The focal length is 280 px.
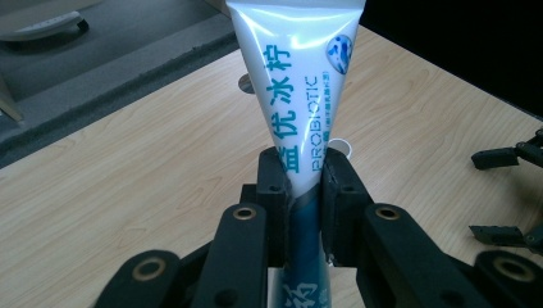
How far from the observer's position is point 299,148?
87mm

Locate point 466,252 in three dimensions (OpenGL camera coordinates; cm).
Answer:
(20.0, -10.0, -28.2)

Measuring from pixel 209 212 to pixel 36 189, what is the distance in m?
0.21

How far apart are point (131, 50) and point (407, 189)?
5.164 feet

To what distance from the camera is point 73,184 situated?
1.084ft

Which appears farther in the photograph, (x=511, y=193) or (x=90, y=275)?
(x=511, y=193)

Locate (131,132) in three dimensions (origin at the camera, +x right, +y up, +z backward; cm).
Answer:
(-18.9, 2.9, -37.3)

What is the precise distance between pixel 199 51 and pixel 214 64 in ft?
3.71

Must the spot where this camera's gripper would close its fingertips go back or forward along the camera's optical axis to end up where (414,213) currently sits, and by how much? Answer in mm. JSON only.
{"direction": "forward", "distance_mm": 193}

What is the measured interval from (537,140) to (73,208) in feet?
1.71

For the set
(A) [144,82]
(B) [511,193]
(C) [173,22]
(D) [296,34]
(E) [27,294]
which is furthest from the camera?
(C) [173,22]

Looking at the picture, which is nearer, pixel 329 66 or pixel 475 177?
pixel 329 66

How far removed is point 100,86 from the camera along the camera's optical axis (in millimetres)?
1315

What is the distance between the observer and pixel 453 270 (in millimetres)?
53

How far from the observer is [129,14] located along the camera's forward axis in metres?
1.67

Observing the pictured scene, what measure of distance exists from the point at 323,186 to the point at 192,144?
0.30 m

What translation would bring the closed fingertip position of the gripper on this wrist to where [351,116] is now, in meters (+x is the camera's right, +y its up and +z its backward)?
(0.102, 0.060, -0.275)

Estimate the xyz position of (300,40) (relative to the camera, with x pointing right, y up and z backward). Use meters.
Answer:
(0.008, 0.032, -0.078)

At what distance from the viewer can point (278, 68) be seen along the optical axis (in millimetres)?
80

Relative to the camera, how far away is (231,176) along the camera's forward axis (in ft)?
1.10

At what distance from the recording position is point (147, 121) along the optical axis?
38.5 cm

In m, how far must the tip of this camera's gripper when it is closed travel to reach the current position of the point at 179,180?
0.25

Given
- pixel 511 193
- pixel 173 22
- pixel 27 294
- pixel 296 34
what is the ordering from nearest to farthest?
1. pixel 296 34
2. pixel 27 294
3. pixel 511 193
4. pixel 173 22

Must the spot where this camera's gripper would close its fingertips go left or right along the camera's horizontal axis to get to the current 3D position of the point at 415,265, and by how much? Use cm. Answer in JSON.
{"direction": "right", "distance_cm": 1.9}

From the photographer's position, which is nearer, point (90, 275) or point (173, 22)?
point (90, 275)

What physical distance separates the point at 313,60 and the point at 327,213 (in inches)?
1.81

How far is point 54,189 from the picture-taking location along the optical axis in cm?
32.6
